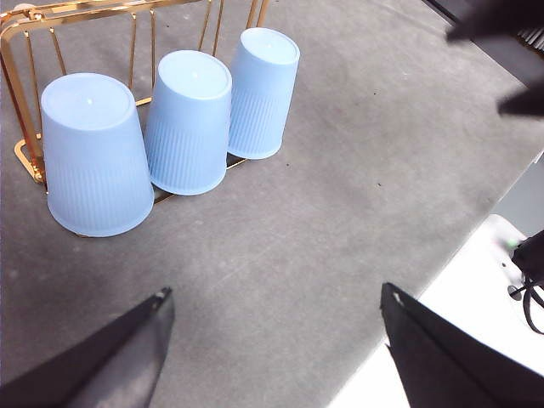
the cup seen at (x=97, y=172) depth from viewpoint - 11 inches
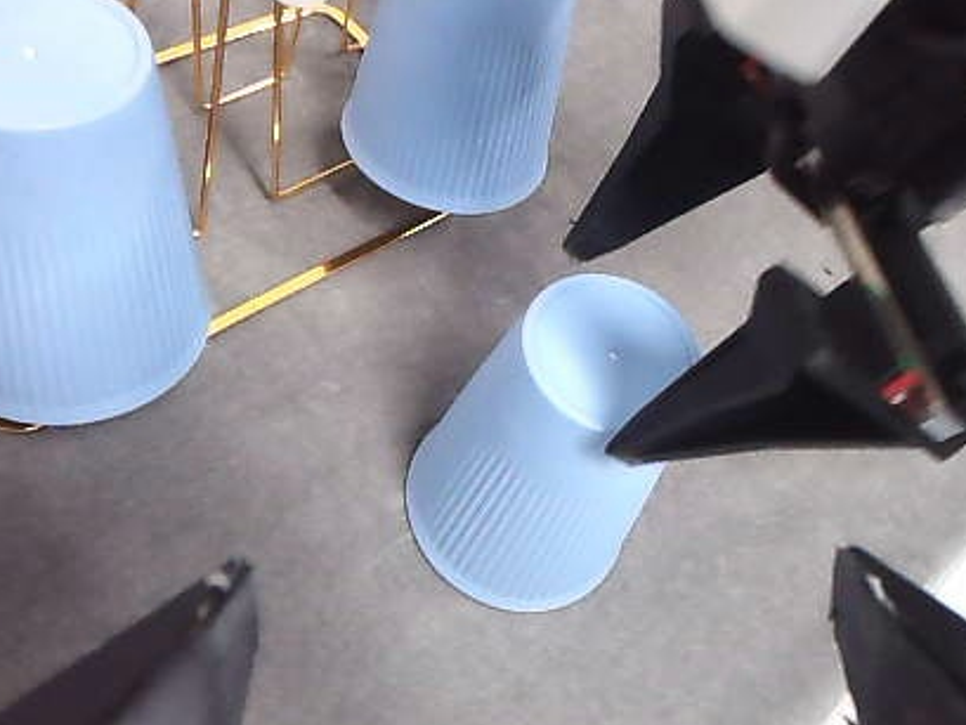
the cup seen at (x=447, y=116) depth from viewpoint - 15 inches
